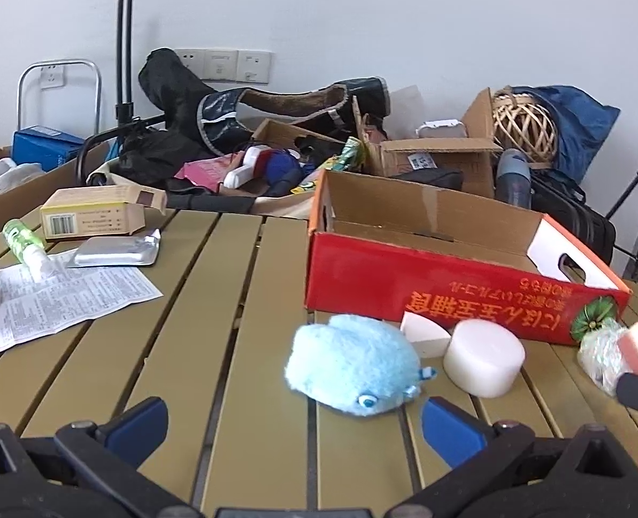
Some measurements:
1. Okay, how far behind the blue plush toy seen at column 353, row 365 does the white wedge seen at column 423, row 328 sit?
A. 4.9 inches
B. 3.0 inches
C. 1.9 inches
B. 3.0 inches
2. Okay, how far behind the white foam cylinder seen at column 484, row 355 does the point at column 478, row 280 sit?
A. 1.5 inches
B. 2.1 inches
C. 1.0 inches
B. 2.1 inches
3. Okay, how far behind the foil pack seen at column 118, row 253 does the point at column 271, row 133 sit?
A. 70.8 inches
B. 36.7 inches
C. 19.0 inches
C. 19.0 inches
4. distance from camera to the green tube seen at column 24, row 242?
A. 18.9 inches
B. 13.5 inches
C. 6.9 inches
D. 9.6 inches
B. 13.5 inches
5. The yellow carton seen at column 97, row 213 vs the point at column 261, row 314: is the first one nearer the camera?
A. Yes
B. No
B. No
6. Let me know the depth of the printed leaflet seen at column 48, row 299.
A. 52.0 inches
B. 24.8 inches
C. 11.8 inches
C. 11.8 inches
